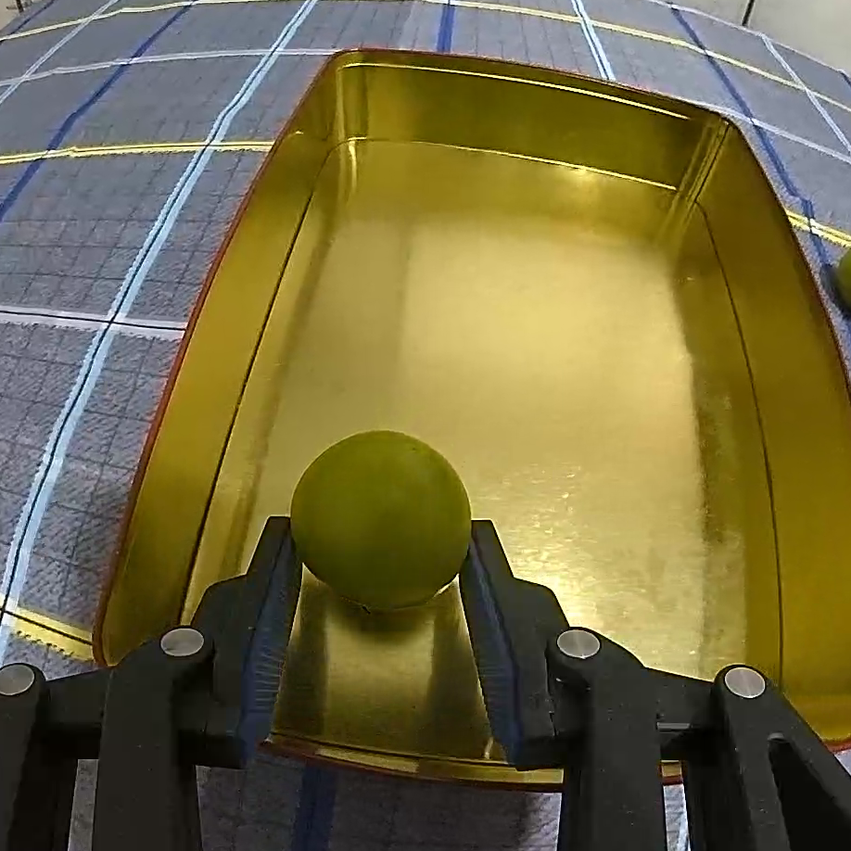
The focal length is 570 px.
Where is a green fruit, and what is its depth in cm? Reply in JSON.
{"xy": [382, 513], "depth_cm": 9.9}
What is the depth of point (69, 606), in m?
0.140
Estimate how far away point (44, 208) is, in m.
0.232
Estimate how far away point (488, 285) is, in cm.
19.8
